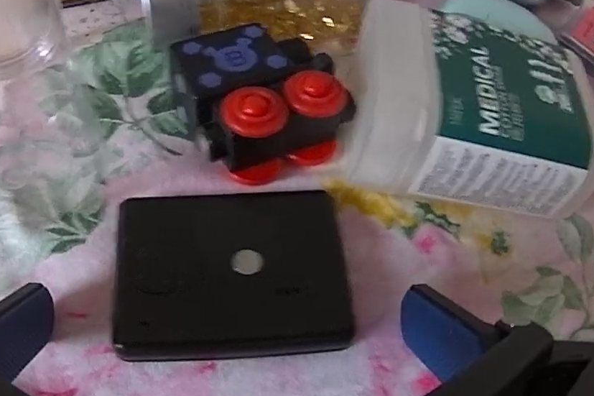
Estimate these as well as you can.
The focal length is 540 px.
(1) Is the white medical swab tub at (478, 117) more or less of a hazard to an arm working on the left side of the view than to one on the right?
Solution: less
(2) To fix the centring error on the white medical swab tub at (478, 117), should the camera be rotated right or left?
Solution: right
